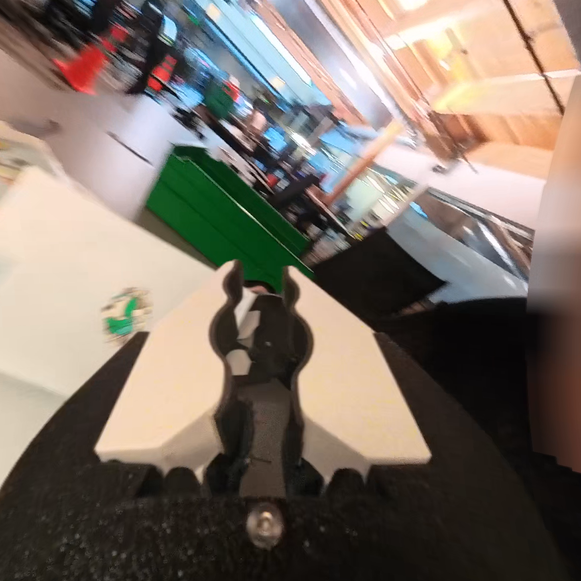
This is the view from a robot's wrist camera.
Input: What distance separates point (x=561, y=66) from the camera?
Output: 3598 millimetres
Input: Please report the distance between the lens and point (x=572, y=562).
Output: 270 millimetres
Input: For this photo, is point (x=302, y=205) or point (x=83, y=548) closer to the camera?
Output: Point (x=83, y=548)
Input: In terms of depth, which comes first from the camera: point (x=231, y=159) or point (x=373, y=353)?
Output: Point (x=373, y=353)
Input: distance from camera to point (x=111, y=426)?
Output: 64 millimetres
